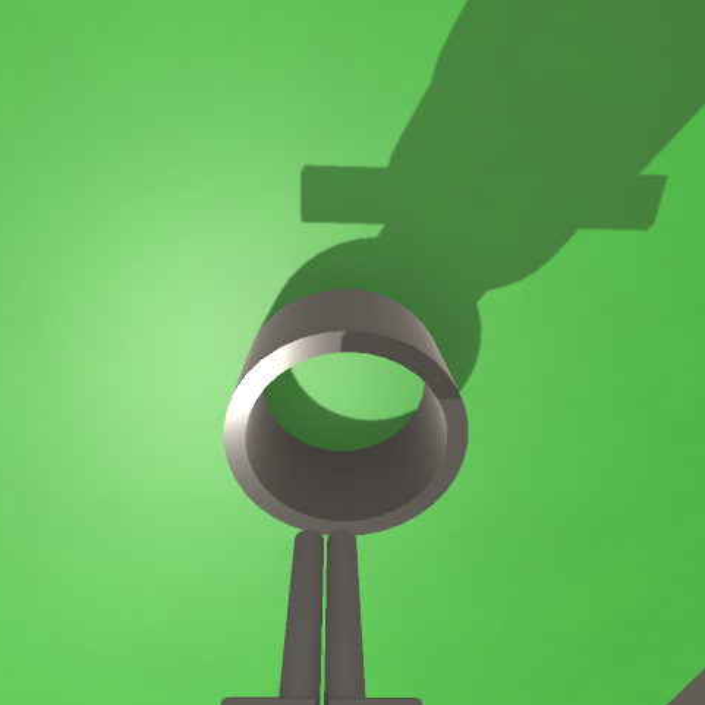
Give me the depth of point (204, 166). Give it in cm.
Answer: 18.6 cm
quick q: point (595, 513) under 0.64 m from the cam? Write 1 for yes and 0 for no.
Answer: 1
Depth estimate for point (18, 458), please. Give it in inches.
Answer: 9.3 in
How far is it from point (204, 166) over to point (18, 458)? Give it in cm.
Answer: 17.2 cm
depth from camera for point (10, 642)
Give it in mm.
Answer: 291 mm
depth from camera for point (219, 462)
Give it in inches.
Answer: 9.6 in
